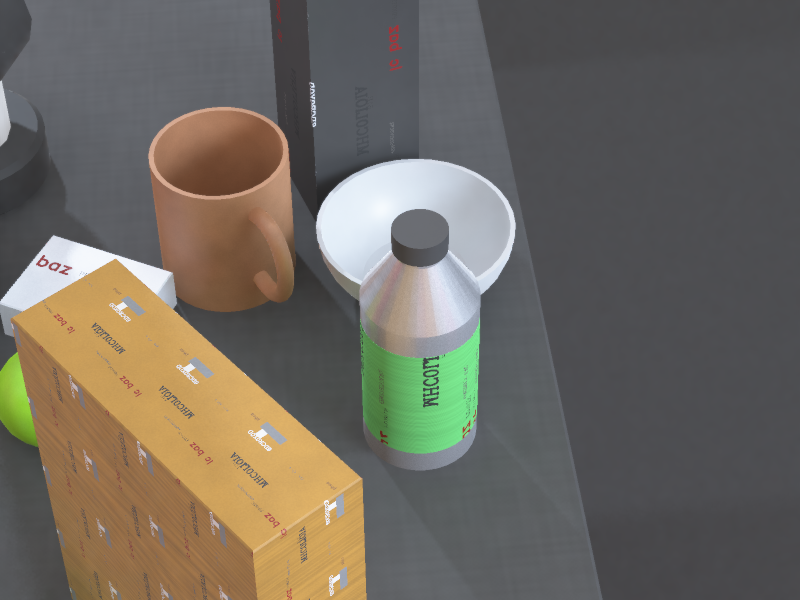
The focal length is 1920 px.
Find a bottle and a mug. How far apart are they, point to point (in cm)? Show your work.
Bottle: at (419, 347), depth ≈ 101.1 cm
Mug: at (225, 230), depth ≈ 112.3 cm
Offset across the image ≈ 13.0 cm
Depth offset = 112.3 − 101.1 = 11.2 cm
Distance = √(offset across the image² + depth offset²) = √(13.0² + 11.2²) = 17.2 cm
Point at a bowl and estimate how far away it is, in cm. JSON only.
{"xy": [401, 189], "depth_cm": 120.6}
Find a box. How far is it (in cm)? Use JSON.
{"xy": [177, 459], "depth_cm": 80.9}
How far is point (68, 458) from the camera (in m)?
0.905
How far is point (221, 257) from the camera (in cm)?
113.8
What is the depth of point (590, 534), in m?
1.837
